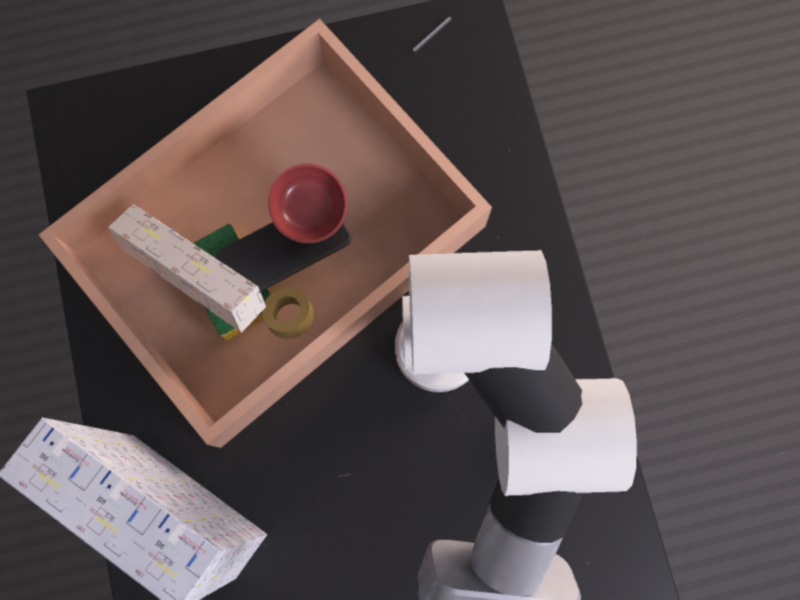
Measured from the camera, the bowl seen at x=307, y=203 is 100.8 cm away.
The box seen at x=133, y=508 has a depth from the camera of 73.6 cm.
From the lens, the spot at pixel x=451, y=170 is about 100.2 cm away.
From the viewpoint of this photo, the spot at pixel x=199, y=0 is 215.3 cm away.
From the box seen at x=133, y=508 to the bowl seen at x=307, y=203 it is 40.6 cm.
